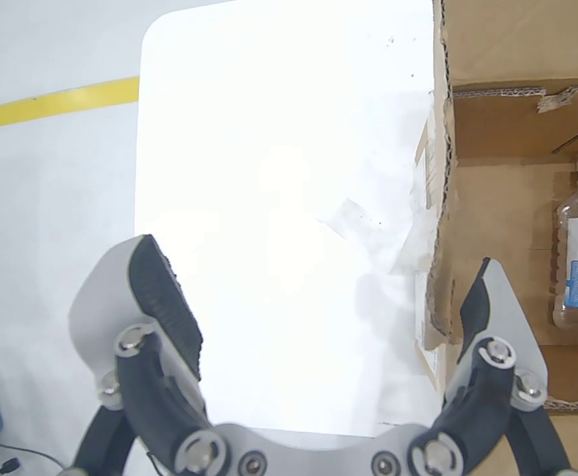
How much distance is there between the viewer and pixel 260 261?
420 millimetres

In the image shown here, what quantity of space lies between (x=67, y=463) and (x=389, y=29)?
1.690 meters

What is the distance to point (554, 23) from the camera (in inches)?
7.30

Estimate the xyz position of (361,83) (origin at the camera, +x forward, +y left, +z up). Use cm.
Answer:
(39.9, -9.4, 20.0)

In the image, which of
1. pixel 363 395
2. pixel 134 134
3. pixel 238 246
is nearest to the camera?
pixel 363 395

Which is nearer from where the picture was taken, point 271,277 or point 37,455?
point 271,277

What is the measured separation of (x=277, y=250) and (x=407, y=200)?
0.176 metres

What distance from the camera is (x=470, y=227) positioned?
1.148ft

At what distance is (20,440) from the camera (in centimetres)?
125.3

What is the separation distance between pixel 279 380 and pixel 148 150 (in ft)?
1.218

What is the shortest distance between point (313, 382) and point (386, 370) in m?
0.094

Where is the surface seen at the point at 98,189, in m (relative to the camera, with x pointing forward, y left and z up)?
(1.227, 0.710, 0.179)

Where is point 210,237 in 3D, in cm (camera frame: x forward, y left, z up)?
(44.0, 10.6, 0.0)

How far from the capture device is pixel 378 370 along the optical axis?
14.61 inches

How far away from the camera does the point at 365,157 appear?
0.392m

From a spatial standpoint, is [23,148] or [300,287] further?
[23,148]

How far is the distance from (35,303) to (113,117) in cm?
78.1

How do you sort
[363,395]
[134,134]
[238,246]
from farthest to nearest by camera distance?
1. [134,134]
2. [238,246]
3. [363,395]

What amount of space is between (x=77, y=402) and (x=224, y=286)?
1.169 metres

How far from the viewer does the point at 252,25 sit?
44.3cm

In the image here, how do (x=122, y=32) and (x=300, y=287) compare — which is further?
(x=122, y=32)

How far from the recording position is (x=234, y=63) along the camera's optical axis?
0.447 m

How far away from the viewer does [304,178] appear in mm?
411
